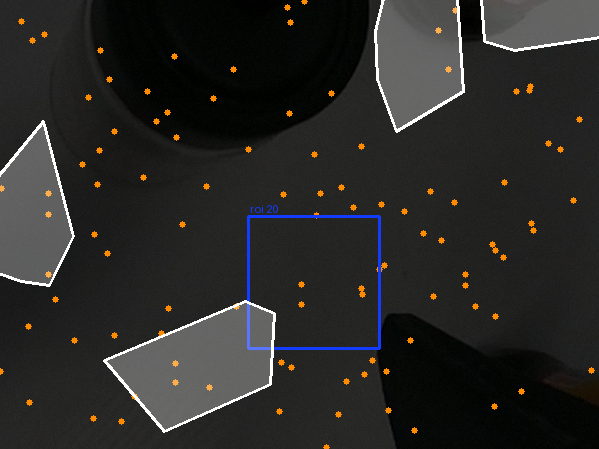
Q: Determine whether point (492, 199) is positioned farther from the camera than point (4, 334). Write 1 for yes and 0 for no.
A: 1
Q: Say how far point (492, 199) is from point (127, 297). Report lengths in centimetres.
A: about 15.9 cm
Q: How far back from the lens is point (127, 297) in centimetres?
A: about 24.8 cm
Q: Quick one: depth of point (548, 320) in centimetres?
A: about 32.7 cm
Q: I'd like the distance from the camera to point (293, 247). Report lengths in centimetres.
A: about 27.7 cm
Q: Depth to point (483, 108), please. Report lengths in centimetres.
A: about 31.7 cm
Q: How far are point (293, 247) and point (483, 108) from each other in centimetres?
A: about 10.5 cm
